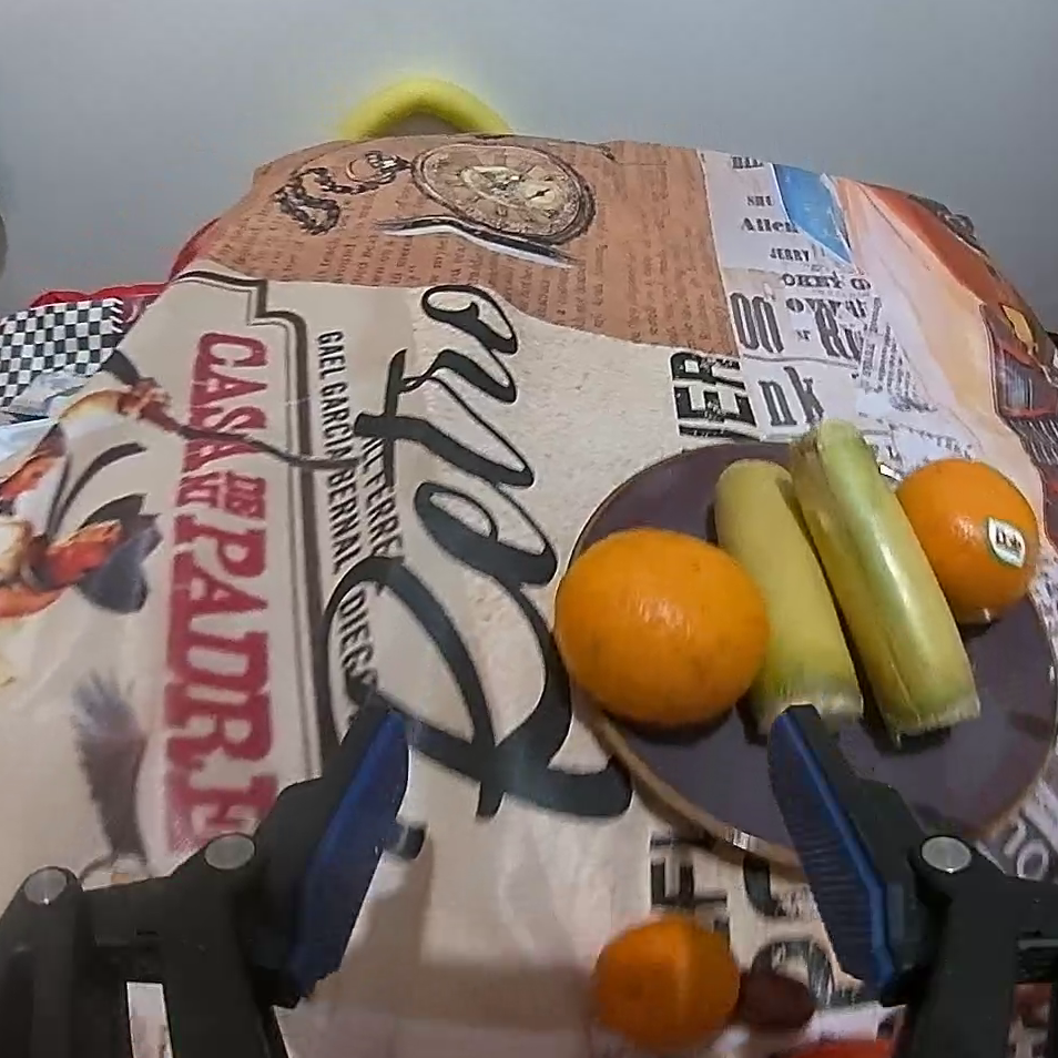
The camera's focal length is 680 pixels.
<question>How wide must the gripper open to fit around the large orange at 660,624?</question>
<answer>62 mm.</answer>
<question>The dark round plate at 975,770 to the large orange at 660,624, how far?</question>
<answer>131 mm.</answer>
